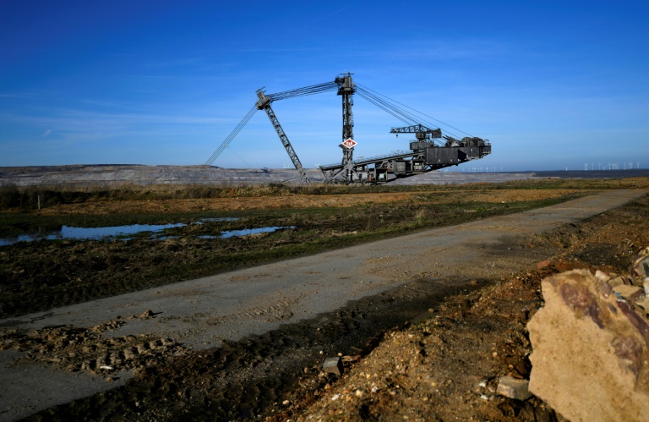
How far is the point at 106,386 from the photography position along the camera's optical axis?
5629 mm

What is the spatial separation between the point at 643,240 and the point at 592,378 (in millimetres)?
10726

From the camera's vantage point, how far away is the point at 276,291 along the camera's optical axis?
9.93 meters

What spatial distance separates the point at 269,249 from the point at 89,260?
546 cm

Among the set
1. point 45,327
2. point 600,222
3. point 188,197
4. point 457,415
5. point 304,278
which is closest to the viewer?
point 457,415

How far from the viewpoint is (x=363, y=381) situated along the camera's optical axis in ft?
17.4

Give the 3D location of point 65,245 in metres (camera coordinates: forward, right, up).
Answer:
(17.55, -9.64, -1.29)

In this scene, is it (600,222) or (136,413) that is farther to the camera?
(600,222)

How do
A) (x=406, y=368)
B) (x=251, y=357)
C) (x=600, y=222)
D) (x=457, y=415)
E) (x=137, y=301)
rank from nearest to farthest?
(x=457, y=415), (x=406, y=368), (x=251, y=357), (x=137, y=301), (x=600, y=222)

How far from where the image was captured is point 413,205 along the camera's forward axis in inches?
1342

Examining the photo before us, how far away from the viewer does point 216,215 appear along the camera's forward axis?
30594 mm

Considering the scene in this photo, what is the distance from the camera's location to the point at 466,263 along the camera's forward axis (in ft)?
40.9

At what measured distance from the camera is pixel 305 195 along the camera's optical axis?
49.1 metres

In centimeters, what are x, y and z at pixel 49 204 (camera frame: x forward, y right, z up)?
(3888, -2269, 56)

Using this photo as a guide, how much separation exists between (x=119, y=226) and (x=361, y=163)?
138 ft

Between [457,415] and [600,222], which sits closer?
[457,415]

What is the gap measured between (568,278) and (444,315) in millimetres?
3751

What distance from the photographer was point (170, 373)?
5984mm

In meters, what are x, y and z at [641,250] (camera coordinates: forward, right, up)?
(10.66, 7.18, -0.90)

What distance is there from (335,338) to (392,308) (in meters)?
1.87

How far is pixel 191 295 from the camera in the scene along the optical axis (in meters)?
9.70

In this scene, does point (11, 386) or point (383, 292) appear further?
point (383, 292)

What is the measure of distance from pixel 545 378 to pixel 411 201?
3578 centimetres
